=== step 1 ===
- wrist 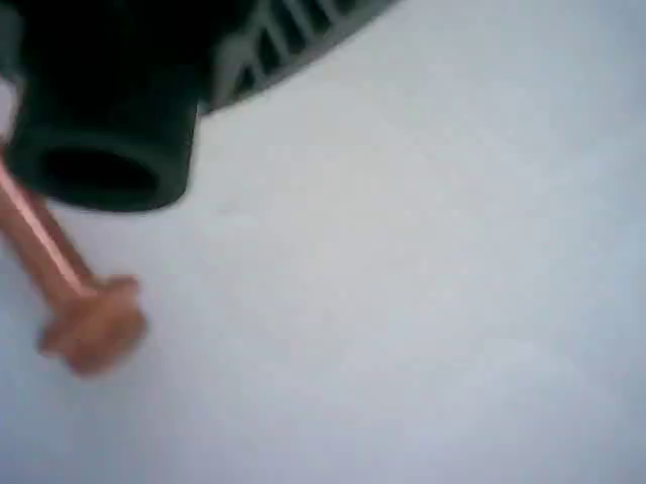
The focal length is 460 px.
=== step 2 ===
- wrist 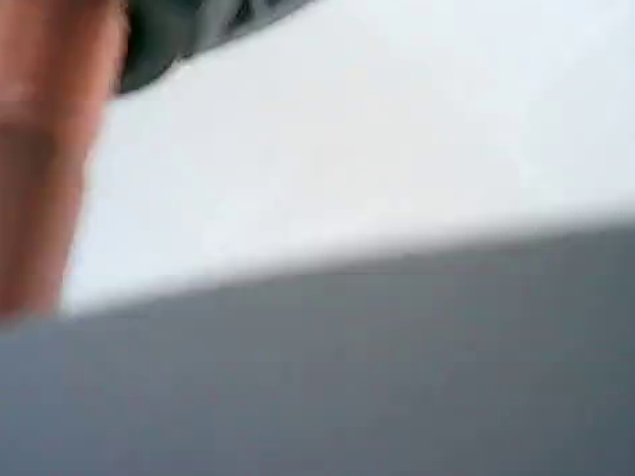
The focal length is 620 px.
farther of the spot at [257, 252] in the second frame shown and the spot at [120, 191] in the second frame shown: spot at [120, 191] in the second frame shown
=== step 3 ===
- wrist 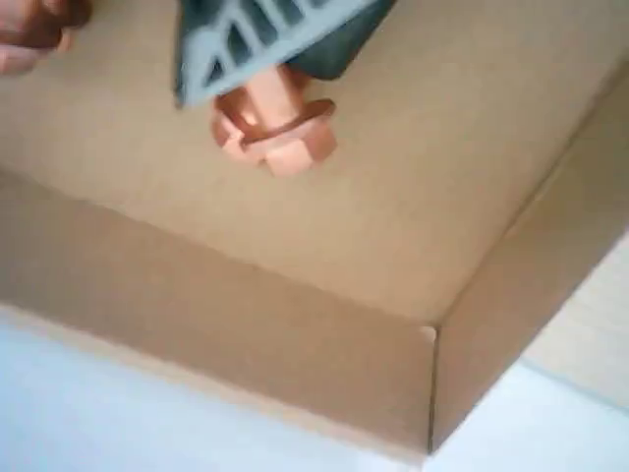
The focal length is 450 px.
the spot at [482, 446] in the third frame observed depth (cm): 20.7
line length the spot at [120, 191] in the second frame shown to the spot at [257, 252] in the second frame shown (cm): 9.1
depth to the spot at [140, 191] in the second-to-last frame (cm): 31.9
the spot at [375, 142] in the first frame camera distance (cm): 21.9
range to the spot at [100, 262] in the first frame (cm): 22.5
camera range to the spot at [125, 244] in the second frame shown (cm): 29.5
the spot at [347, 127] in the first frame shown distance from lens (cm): 21.8
